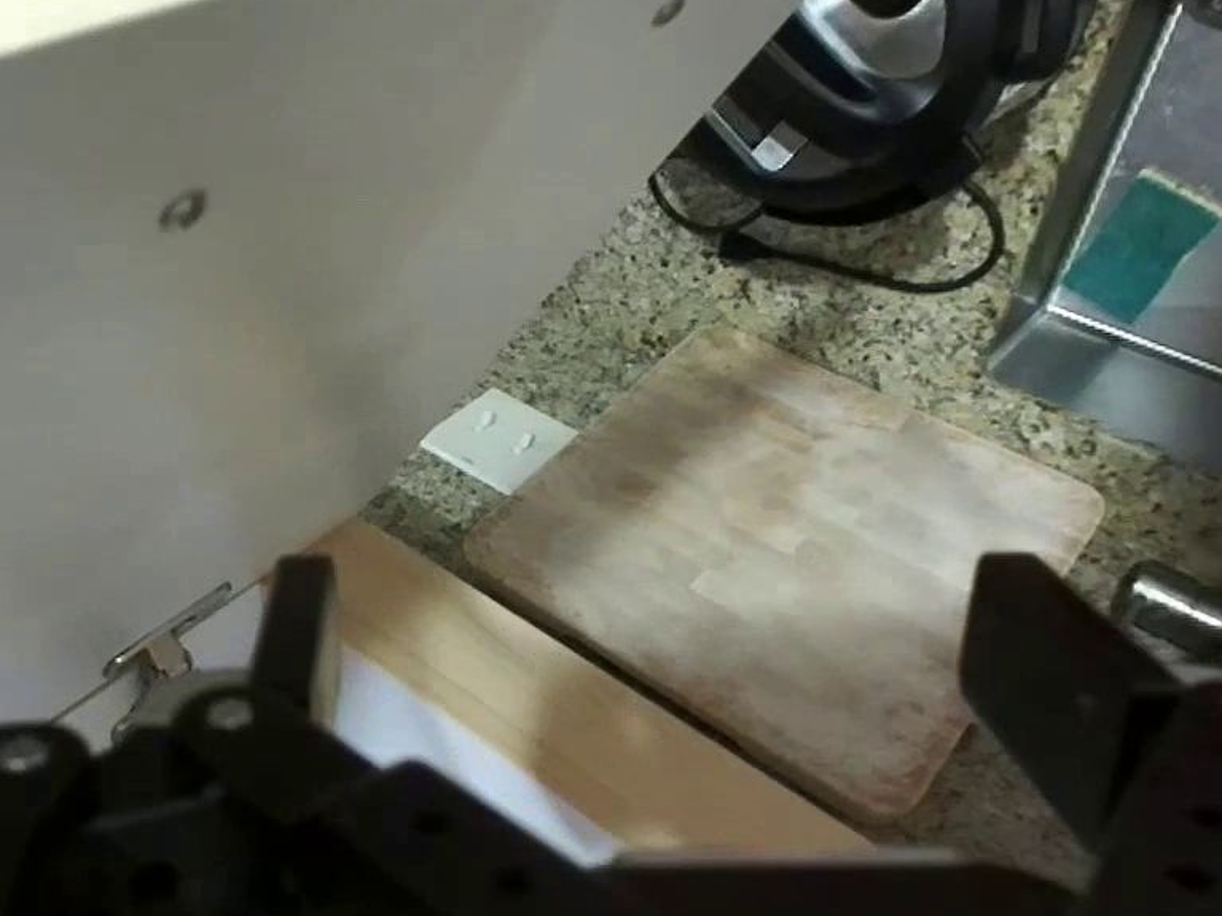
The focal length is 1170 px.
(1) Suppose the picture is shown in a mirror. Does the green sponge then appear on the left? Return JSON.
Solution: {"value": "yes"}
(2) Relative to the green sponge, is steering to the left a move away from or toward it? Return JSON.
Solution: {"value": "away from"}
